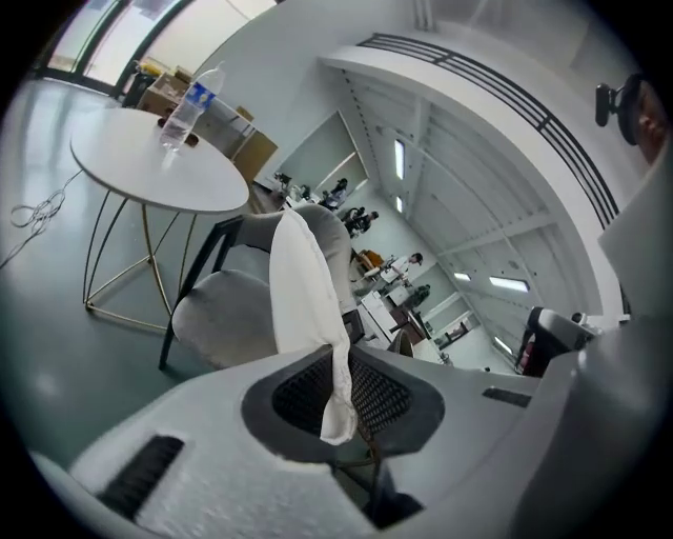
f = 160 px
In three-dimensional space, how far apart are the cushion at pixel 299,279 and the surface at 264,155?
3.66 metres

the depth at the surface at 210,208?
0.24 metres

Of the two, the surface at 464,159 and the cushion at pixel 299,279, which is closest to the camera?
the cushion at pixel 299,279

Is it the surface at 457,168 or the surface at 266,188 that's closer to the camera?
the surface at 457,168

